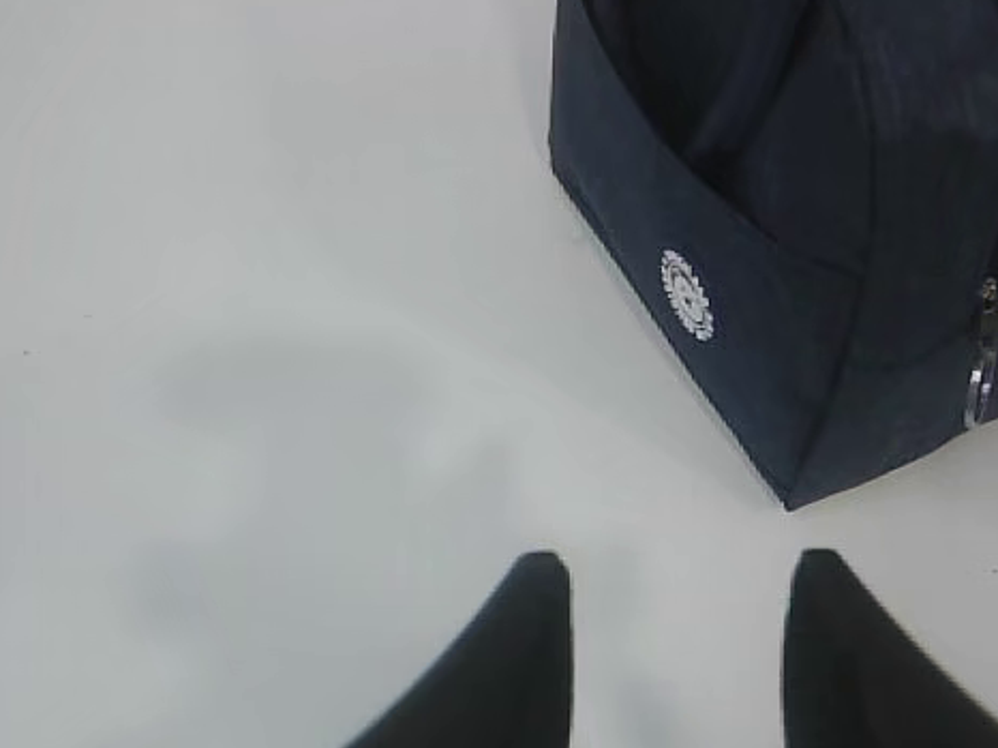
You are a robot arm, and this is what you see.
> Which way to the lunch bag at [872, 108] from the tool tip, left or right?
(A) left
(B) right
(B)
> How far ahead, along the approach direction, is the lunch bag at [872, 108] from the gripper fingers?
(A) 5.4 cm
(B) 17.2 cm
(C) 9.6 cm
(B)
